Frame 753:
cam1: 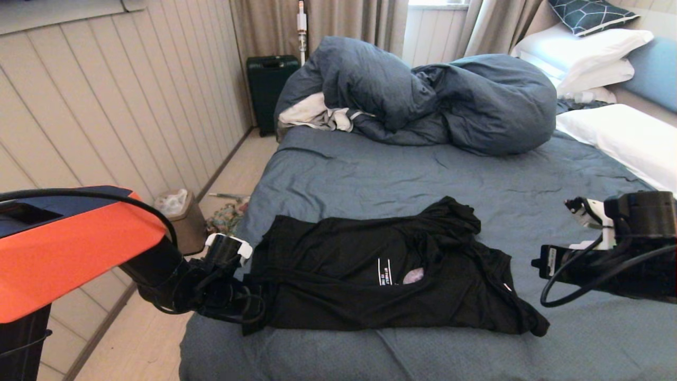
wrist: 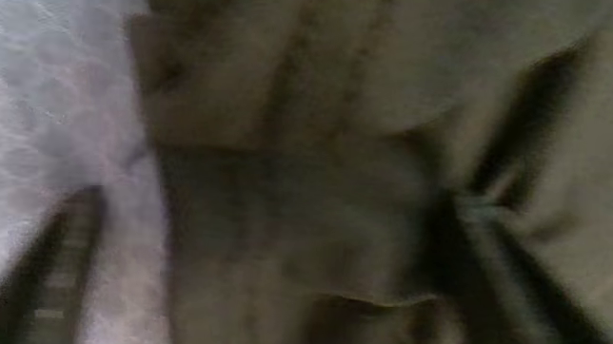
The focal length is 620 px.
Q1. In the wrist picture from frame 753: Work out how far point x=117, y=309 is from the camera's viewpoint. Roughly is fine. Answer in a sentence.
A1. Its depth is about 12cm.

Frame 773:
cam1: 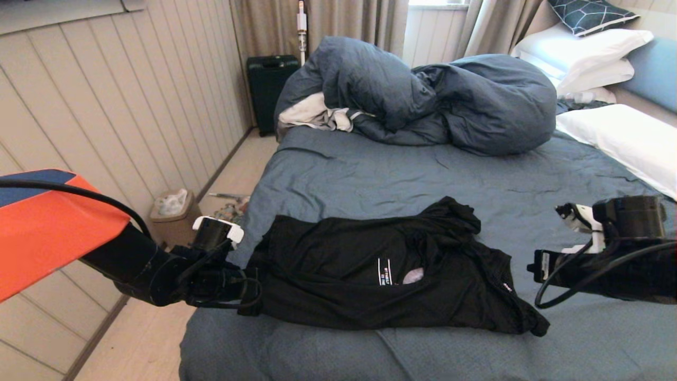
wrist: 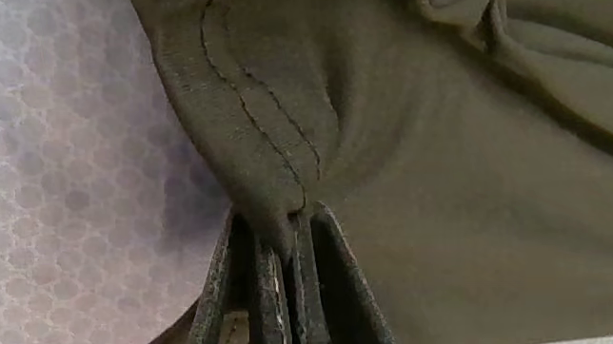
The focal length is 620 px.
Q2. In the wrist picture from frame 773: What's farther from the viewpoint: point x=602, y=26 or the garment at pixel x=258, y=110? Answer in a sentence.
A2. Point x=602, y=26 is the farther one.

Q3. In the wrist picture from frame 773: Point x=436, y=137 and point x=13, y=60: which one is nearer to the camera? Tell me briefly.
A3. Point x=13, y=60, it seems.

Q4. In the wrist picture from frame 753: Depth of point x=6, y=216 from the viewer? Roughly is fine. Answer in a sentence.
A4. I'd estimate 11cm.

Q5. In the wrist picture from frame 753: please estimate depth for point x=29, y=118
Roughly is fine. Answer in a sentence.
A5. Its depth is about 10cm.

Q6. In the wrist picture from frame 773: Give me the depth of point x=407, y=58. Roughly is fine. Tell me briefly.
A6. Close to 16cm.

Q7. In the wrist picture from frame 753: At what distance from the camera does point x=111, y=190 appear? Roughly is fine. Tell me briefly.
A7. Close to 11cm.

